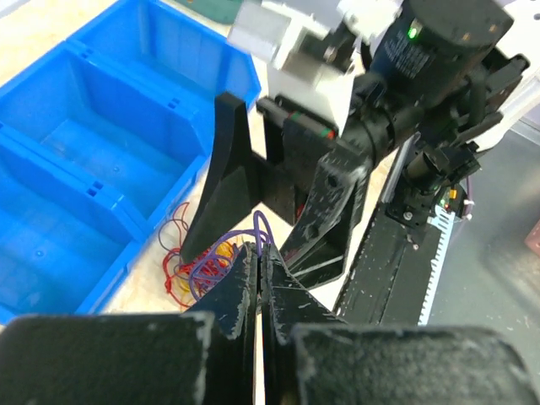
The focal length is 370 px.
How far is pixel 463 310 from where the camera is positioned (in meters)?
0.563

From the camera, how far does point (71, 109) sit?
21.06 inches

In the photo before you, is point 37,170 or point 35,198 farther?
point 35,198

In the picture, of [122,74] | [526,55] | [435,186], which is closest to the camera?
[526,55]

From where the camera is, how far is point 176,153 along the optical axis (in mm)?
539

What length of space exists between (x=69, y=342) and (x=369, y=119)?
0.237 m

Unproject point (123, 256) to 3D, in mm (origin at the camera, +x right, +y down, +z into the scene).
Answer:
(-173, 63, 425)

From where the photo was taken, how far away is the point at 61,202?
46.6 centimetres

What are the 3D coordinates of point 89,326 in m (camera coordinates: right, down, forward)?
(-0.017, 0.012, 0.033)

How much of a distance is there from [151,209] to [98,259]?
97mm

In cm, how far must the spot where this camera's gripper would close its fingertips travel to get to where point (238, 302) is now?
6.1

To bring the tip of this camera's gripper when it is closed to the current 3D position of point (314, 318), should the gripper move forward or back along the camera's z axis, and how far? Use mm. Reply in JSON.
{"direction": "back", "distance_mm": 70}

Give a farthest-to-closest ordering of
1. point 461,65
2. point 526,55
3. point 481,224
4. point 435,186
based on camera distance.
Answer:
1. point 481,224
2. point 435,186
3. point 526,55
4. point 461,65

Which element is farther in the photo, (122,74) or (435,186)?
(435,186)

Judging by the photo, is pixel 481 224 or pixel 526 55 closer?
pixel 526 55

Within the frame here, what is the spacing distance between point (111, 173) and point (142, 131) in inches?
3.00

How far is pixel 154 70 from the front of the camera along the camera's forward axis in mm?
624

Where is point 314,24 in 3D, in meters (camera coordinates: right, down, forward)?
(0.020, -0.083, 0.169)

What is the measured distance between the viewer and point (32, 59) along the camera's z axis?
1.895 feet

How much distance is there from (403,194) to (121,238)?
0.447 meters

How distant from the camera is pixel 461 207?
645 millimetres

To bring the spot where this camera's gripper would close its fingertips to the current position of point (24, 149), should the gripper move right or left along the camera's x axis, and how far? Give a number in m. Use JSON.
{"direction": "left", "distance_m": 0.268}

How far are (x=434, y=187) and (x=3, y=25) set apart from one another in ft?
2.516

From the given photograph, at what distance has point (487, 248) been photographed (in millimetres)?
627

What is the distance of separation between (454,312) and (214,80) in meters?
0.527

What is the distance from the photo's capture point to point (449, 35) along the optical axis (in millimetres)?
192

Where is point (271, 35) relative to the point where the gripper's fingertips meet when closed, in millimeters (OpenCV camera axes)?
(5, -97, 19)
